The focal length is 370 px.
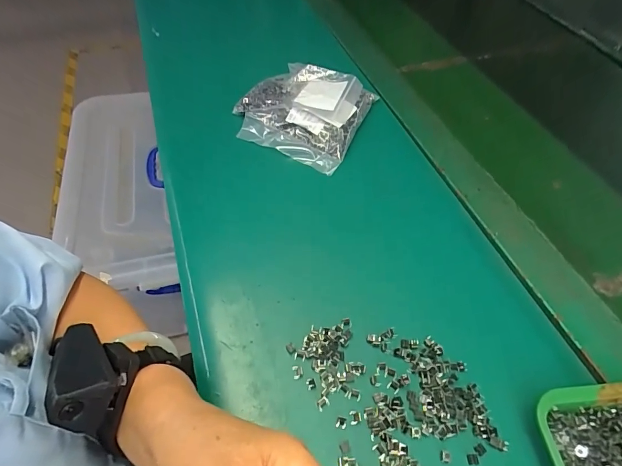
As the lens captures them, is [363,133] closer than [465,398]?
No

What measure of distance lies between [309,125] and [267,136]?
5.1 cm

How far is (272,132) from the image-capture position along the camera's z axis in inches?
17.80

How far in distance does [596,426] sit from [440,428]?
110mm

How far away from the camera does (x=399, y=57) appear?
3.254ft

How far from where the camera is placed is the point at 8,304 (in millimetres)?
245

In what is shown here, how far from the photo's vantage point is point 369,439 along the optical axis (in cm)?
26.2

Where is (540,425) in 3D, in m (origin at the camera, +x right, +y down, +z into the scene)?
(0.162, 0.136, 0.264)

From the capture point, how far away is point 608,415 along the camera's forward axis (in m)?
0.27

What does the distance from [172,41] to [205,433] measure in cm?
79.7

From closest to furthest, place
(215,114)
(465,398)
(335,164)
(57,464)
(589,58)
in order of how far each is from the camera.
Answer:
(57,464) < (465,398) < (335,164) < (589,58) < (215,114)

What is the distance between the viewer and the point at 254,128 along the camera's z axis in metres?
0.45

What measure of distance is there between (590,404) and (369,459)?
16.6cm

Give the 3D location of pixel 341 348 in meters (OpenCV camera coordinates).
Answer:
(0.024, 0.093, 0.300)

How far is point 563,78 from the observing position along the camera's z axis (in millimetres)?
678

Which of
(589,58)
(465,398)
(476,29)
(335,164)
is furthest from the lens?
(476,29)

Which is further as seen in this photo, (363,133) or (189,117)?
(189,117)

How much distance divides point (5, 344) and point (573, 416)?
399 millimetres

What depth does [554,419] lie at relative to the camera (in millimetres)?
269

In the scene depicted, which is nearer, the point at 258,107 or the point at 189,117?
the point at 258,107

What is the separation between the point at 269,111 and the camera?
452 millimetres

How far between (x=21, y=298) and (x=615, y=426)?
0.42 metres

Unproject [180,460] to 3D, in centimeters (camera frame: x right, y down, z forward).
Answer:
(-6.5, 11.4, 18.6)
